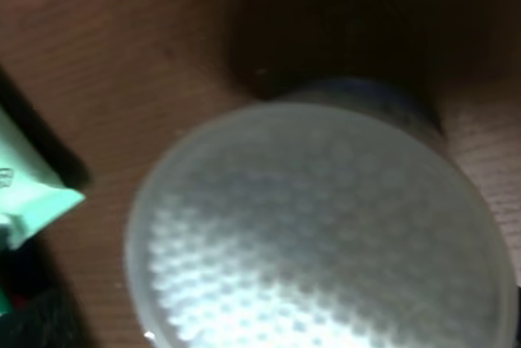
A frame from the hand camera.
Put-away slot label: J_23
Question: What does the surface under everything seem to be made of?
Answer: It looks like wood, or something with a wood-grain finish.

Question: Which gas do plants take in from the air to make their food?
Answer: Carbon dioxide

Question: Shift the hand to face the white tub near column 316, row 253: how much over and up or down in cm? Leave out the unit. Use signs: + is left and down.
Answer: [-0.8, -2.6]

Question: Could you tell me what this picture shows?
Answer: A blurry close-up looks down on a round, pale grey container with a dimpled, shiny top, standing on a brown wood-grain surface with a light green item at the left edge.

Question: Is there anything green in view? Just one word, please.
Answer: Yes

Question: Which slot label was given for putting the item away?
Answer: The slot label given is J_23.

